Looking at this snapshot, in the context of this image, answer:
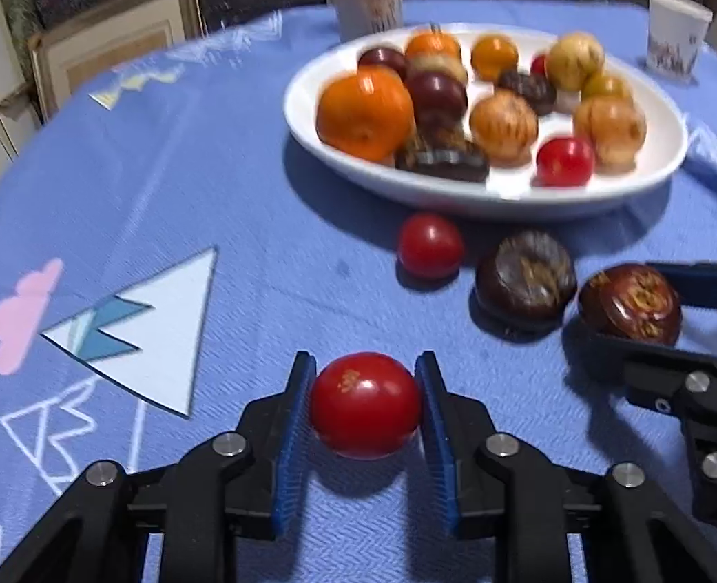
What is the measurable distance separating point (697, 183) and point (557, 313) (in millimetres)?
172

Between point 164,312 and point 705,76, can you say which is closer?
point 164,312

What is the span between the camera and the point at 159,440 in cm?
14.3

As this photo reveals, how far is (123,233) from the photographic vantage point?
0.752 feet

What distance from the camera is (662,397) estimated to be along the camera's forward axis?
94 mm

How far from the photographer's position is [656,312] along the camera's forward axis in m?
0.117

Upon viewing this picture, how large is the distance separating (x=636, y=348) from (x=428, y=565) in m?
0.090

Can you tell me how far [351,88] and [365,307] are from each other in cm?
9.7

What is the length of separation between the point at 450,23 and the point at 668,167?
0.358 meters

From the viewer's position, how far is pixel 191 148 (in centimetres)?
28.4

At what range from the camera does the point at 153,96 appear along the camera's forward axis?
0.373m

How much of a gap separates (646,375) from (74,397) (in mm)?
222

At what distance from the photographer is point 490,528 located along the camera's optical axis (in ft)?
0.215

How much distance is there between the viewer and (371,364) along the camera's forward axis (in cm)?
10.6

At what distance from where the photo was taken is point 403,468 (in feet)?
0.426

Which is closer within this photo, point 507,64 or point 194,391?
point 194,391

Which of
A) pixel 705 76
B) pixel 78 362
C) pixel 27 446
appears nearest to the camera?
pixel 27 446

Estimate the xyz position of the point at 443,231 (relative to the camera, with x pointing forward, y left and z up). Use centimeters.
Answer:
(16.4, -3.4, 2.4)

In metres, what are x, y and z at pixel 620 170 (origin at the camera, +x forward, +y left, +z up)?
(0.198, -0.147, 0.065)

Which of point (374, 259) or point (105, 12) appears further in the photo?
point (105, 12)

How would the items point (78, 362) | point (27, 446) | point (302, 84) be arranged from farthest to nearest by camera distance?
point (302, 84)
point (78, 362)
point (27, 446)

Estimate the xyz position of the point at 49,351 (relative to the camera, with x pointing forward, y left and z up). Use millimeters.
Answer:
(176, 159, -34)

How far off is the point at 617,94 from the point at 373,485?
256mm
